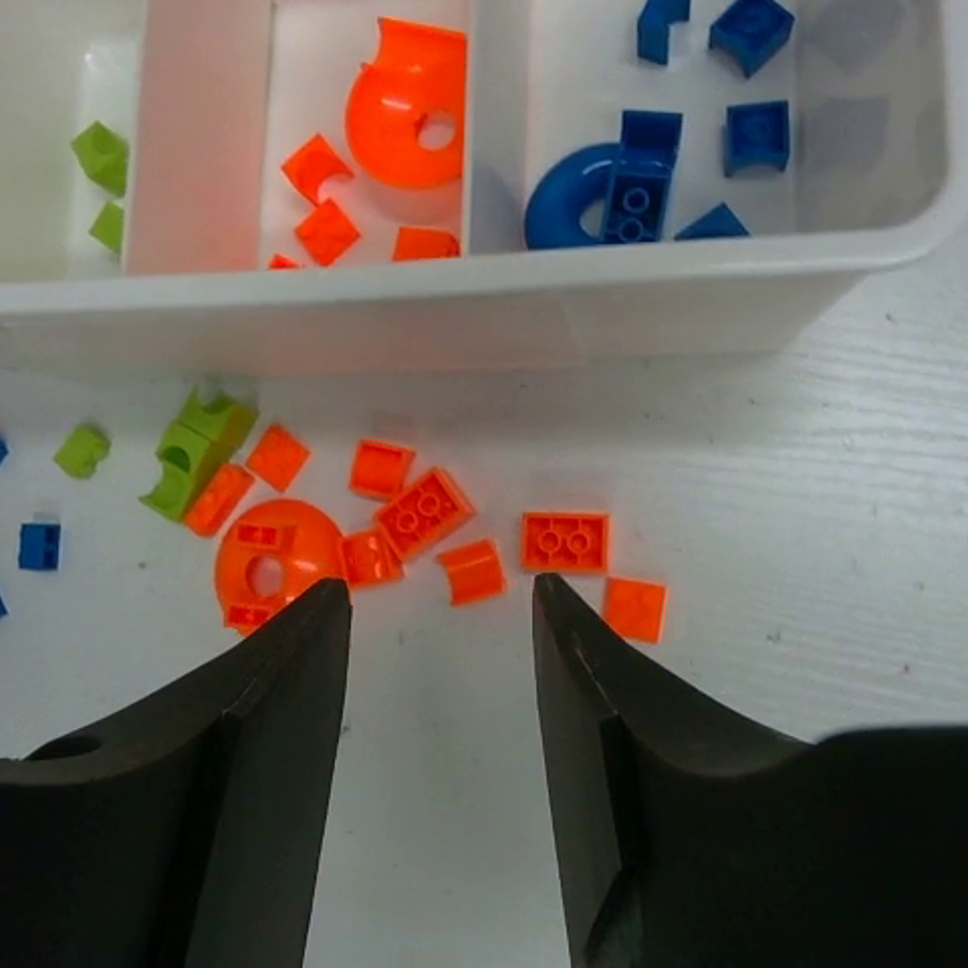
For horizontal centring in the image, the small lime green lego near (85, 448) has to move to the right.
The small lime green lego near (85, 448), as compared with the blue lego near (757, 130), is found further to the left in the image.
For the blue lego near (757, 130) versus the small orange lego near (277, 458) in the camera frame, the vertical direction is up.
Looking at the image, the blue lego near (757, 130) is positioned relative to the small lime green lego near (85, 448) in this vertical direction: up.
